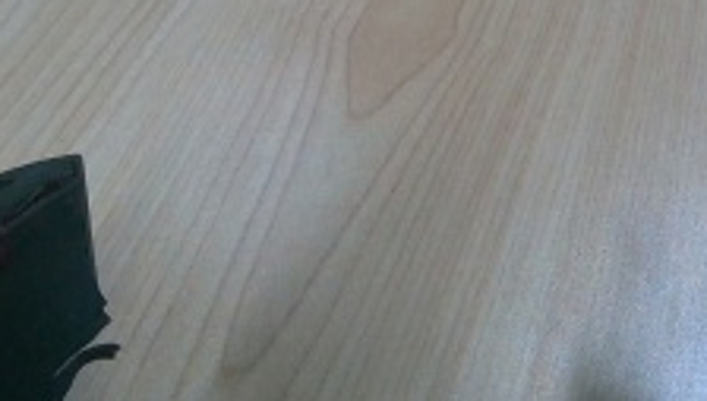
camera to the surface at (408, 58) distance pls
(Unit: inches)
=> 6.1 inches, roughly.
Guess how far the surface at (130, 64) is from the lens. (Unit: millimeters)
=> That's 156 millimeters.
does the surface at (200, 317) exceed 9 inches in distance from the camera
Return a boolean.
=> False
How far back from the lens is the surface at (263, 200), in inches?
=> Its depth is about 5.4 inches.
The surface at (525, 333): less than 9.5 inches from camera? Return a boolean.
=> True
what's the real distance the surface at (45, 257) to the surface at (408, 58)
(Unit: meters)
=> It comes to 0.099 meters.
